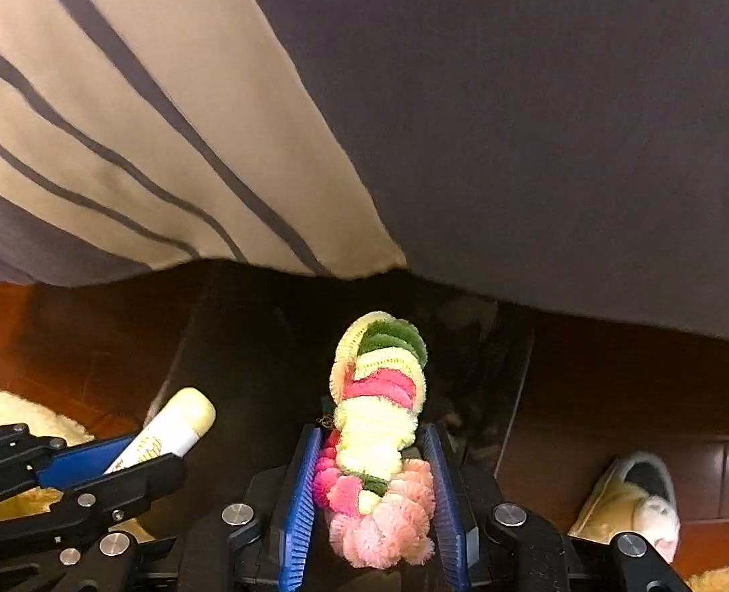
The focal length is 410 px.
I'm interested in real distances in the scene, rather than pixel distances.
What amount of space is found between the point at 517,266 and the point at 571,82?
0.308ft

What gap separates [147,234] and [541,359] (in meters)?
0.369

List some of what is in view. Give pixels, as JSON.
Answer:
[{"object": "black bin", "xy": [250, 353]}]

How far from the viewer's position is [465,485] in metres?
0.083

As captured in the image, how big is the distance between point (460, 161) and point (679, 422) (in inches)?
16.23

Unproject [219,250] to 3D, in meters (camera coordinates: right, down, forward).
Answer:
(-0.083, -0.027, 0.227)

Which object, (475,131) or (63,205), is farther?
(63,205)

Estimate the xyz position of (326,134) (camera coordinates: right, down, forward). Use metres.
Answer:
(-0.010, -0.045, 0.109)

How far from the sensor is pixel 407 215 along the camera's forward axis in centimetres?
14.4

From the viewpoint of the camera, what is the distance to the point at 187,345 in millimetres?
245

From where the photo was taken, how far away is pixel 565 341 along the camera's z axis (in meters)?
0.395

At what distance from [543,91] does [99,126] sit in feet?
0.445

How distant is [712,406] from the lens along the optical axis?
322 millimetres

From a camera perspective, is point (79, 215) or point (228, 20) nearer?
point (228, 20)

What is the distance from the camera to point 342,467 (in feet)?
0.325

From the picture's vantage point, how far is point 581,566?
5.7 centimetres

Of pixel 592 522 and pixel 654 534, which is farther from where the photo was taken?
pixel 592 522

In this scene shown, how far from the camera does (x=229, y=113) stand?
0.344ft
